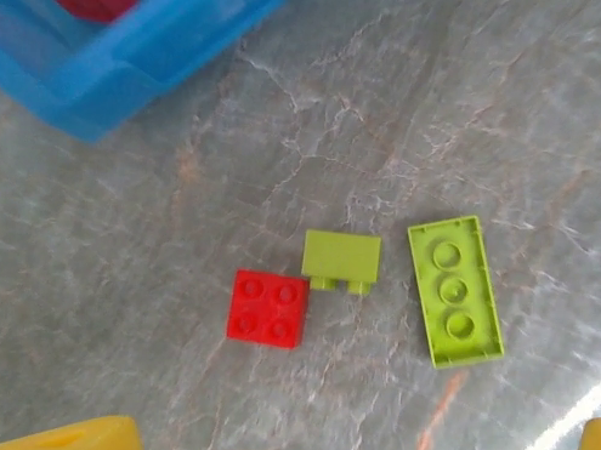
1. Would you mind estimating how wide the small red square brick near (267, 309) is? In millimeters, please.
33 millimeters
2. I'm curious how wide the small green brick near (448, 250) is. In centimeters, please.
3.1 centimeters
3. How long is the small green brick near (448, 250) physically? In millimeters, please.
65 millimeters
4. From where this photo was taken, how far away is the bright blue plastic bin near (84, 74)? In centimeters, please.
18.5 centimeters
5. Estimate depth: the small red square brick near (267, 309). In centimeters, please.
21.2 centimeters
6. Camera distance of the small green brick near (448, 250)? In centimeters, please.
21.5 centimeters
